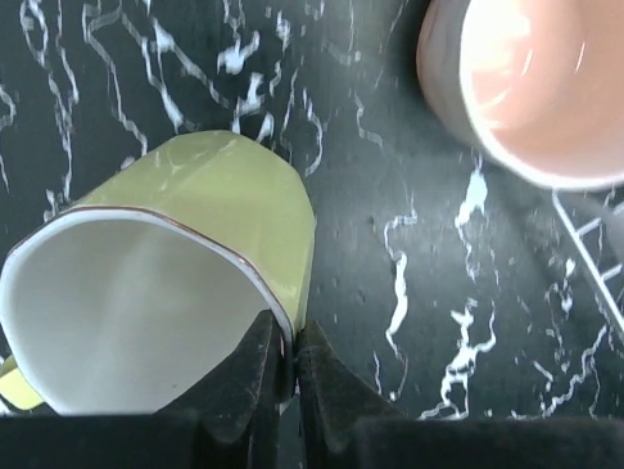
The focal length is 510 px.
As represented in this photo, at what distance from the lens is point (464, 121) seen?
170 mm

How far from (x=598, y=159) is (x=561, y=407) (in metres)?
0.19

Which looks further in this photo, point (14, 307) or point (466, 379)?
point (466, 379)

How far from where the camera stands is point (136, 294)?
0.19 metres

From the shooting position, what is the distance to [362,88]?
0.24 meters

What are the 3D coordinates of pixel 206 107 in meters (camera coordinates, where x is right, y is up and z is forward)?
(-0.052, 0.062, 0.246)

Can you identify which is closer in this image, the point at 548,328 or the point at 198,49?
the point at 198,49

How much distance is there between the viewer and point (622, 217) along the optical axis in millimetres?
158

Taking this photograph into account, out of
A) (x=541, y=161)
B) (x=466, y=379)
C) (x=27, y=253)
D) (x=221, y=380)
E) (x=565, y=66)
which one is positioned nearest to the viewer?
(x=221, y=380)

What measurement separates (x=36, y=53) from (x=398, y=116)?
17.6cm

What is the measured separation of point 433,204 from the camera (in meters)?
0.26

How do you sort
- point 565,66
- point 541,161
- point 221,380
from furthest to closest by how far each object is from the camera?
point 565,66, point 541,161, point 221,380

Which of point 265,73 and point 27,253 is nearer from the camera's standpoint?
point 27,253

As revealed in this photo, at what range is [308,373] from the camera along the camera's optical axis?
0.309 feet

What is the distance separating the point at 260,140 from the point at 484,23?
115 millimetres

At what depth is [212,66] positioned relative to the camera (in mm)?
240

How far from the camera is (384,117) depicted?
0.812 feet

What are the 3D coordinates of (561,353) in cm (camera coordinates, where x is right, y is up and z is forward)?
(14.5, -6.9, 29.1)

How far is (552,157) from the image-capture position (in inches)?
7.57

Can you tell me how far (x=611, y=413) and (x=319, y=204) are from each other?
22.3cm

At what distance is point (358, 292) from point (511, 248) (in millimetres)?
84

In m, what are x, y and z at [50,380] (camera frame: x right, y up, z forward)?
(-0.081, -0.045, 0.150)

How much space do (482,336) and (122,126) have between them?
0.23 meters
